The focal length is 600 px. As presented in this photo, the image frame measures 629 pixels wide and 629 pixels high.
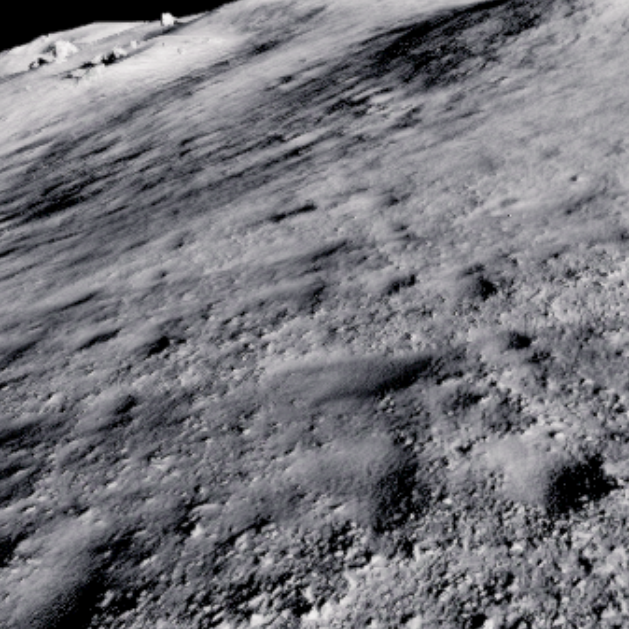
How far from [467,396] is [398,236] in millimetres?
4816

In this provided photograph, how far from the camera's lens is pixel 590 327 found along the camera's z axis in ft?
22.0

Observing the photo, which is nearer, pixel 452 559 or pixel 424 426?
pixel 452 559

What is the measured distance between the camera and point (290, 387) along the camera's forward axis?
616 cm

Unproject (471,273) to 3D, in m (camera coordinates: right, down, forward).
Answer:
(1.99, -0.59, 8.26)

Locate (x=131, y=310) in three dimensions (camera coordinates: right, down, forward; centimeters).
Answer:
(-277, -7, 869)

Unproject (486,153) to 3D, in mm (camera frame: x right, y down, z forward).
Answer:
(3443, -3376, 12798)

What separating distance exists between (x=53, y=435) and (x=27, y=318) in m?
4.07

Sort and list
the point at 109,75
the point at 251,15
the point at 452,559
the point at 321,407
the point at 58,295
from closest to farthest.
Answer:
the point at 452,559, the point at 321,407, the point at 58,295, the point at 109,75, the point at 251,15

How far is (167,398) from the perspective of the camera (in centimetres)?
626

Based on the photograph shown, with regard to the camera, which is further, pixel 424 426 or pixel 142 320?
pixel 142 320

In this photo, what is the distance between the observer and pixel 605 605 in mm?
3544

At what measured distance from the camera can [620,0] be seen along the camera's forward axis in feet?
72.1

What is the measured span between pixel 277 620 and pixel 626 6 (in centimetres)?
2401

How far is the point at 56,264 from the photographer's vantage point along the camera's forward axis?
11661 millimetres

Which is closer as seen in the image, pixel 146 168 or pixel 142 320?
pixel 142 320

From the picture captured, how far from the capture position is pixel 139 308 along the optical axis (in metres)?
8.71

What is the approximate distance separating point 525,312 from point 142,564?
4969 mm

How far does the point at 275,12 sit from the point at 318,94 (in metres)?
39.3

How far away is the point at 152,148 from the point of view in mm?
21921

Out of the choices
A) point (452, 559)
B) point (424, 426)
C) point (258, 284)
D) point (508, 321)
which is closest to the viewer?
point (452, 559)

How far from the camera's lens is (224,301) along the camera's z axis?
27.8ft

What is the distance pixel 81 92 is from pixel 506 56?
27.9 m
